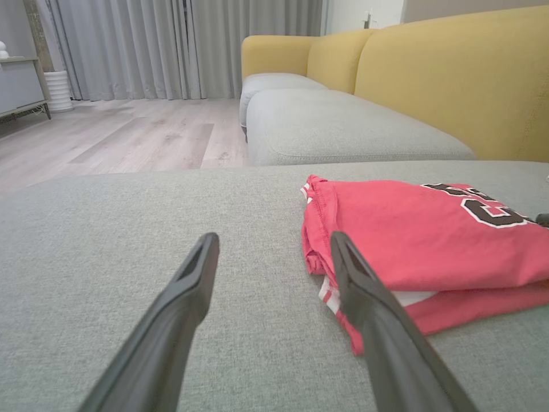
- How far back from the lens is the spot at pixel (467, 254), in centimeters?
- approx. 20.6 centimeters
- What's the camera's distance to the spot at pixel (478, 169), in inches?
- approx. 17.6 inches
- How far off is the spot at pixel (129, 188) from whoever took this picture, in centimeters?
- approx. 37.4 centimeters
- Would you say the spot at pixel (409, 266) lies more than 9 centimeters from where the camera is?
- yes
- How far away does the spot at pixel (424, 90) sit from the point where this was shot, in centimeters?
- approx. 98.7 centimeters
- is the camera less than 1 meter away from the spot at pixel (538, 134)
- yes
